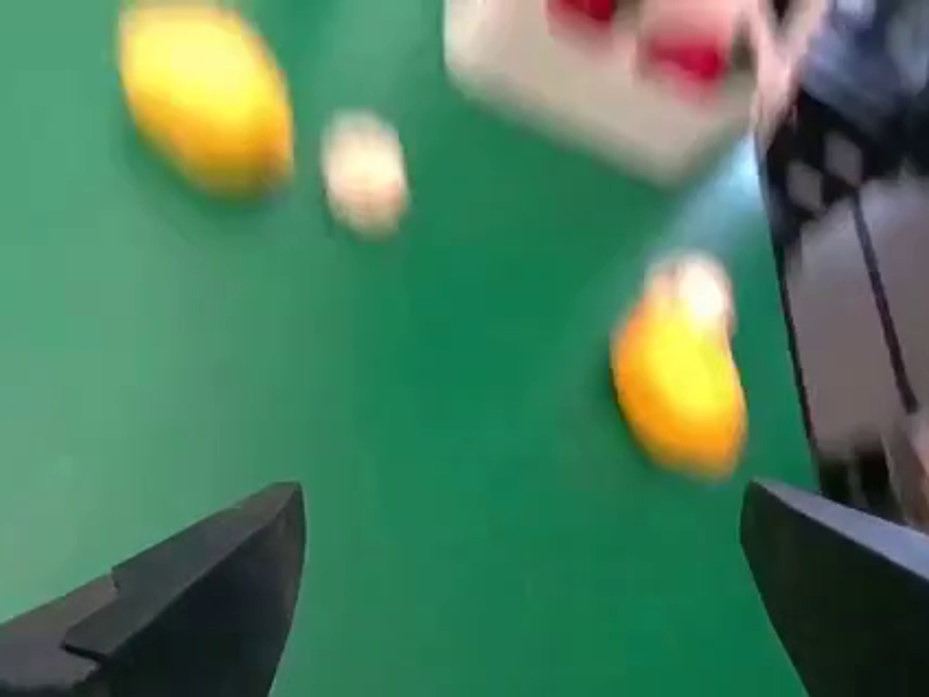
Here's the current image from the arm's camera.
If this photo were rotated a quarter turn anticlockwise, which part would the yellow lemon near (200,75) end up in, top or bottom? -> bottom
If the left half of the photo were blacked out, could you still see the yellow lemon? -> no
